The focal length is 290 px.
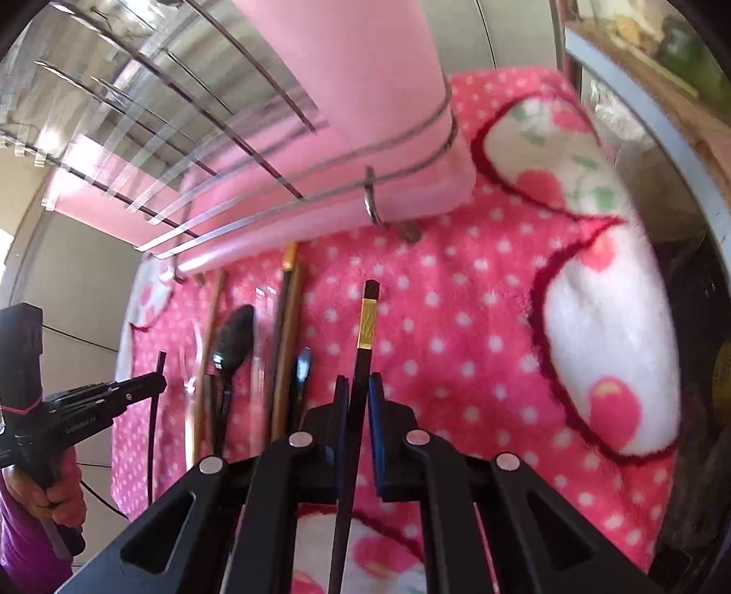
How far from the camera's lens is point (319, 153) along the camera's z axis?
16.0 centimetres

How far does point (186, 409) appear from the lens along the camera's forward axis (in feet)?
0.62

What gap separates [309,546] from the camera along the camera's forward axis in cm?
11.8

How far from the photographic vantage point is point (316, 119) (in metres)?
0.17

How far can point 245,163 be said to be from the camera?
0.626ft

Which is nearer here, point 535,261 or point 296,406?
point 535,261

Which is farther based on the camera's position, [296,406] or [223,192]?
[223,192]

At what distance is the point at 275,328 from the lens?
0.17 m

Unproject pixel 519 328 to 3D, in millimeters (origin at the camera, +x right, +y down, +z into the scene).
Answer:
(71, 14, 120)

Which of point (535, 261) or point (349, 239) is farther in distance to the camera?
point (349, 239)

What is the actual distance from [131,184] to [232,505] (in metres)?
0.22

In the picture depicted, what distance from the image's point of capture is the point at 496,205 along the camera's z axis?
14.8cm

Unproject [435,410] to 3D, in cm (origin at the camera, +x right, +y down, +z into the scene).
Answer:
(3.2, 5.1, 12.3)

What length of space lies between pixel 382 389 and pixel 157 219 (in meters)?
0.18

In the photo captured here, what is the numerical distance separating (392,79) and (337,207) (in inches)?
2.92

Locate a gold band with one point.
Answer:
(367, 325)

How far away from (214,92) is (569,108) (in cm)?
92.6

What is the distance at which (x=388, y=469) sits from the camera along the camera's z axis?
6.8cm
